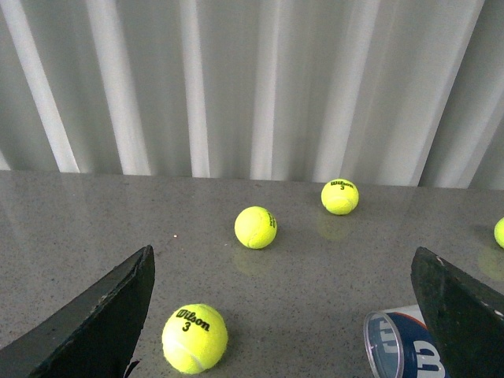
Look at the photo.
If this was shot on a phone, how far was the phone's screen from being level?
around 60°
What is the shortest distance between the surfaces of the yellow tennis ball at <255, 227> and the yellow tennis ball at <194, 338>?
around 6.0 inches
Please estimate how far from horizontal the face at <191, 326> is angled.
around 12°
